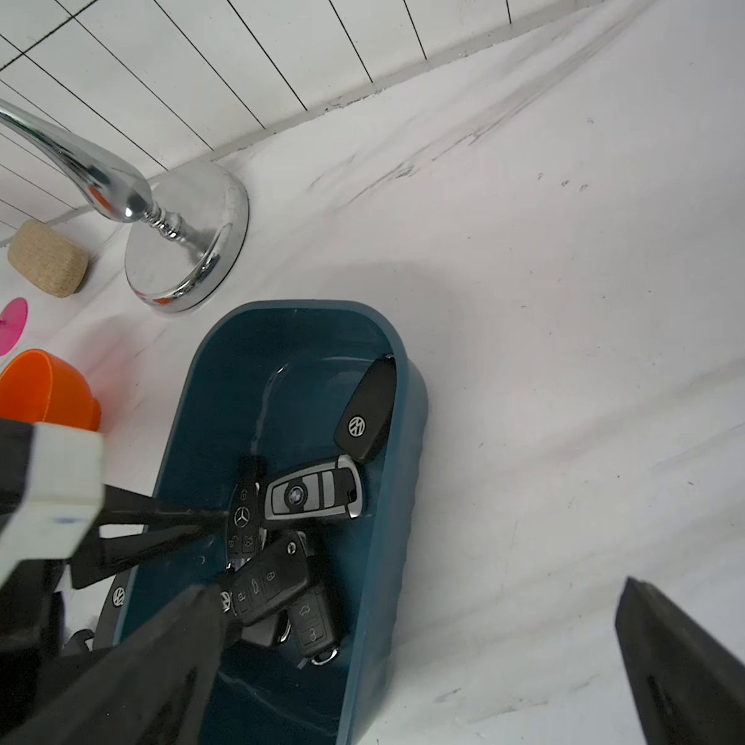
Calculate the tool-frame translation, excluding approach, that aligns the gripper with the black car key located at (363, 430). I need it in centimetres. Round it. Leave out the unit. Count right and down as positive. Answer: -4, 7
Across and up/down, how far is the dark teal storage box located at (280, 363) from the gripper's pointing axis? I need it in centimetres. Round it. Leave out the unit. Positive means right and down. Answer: -11, 5
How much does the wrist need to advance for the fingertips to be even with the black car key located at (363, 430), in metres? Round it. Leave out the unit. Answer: 0.17
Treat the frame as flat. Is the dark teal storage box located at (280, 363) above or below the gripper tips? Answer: above
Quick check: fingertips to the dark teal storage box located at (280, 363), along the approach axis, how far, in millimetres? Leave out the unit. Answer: 236
